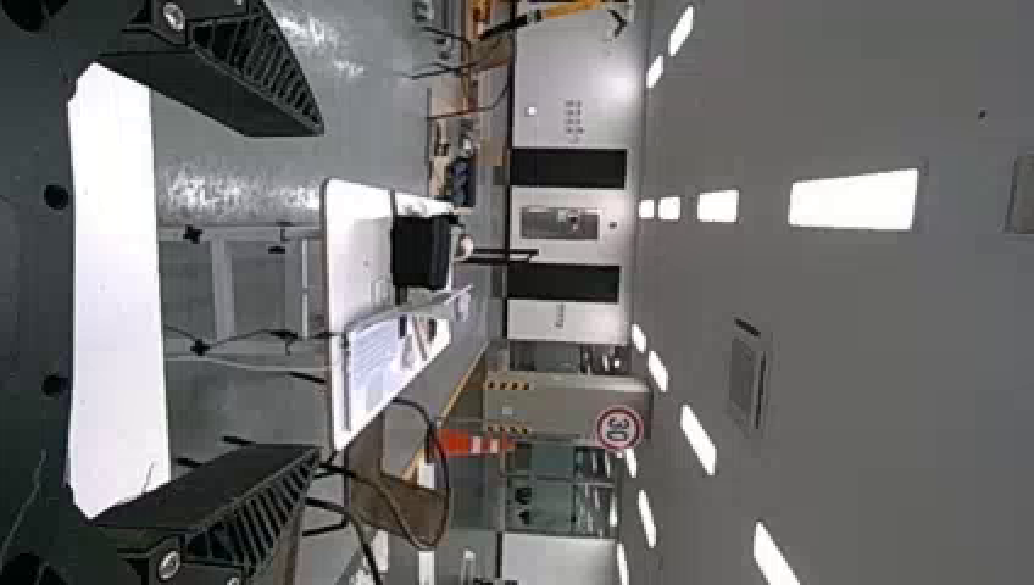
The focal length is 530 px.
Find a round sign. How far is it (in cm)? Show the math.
Location: (618, 422)
Opposite edges: (596, 429), (642, 429)
Size in the image = 642 − 596 = 46 px
True size ≈ 46.0 cm
Distance = focal length × true size ÷ size in the image = 530 × 46.0 ÷ 46 = 530.0 cm
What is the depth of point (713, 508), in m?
4.813
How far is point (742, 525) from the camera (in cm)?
411.2
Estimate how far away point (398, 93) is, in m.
3.724
